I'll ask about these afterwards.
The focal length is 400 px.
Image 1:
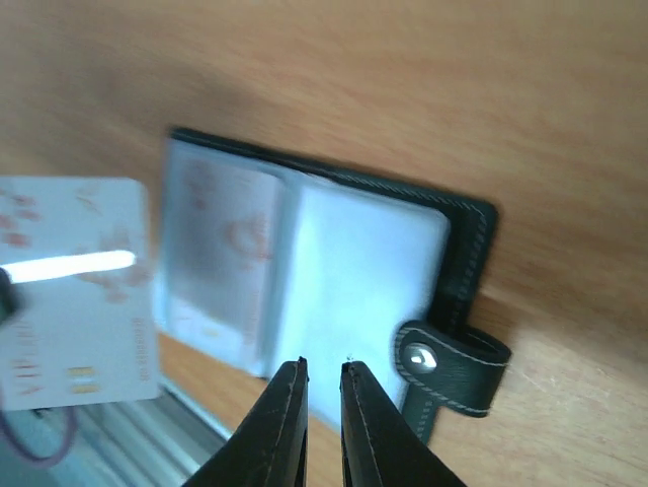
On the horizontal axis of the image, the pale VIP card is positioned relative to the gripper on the left.
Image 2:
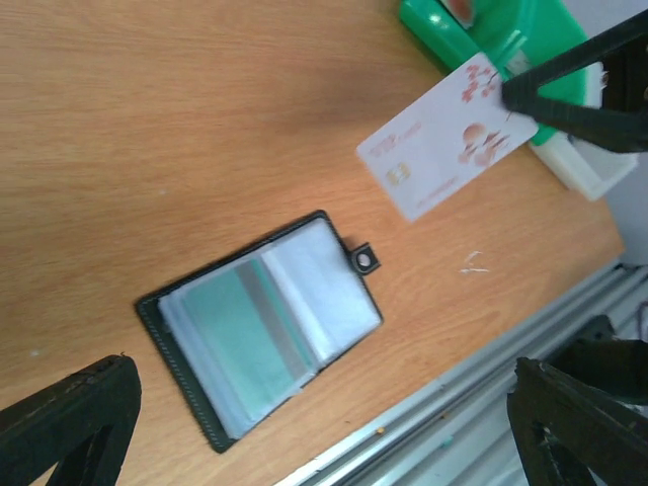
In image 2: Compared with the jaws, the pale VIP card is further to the right in the image.
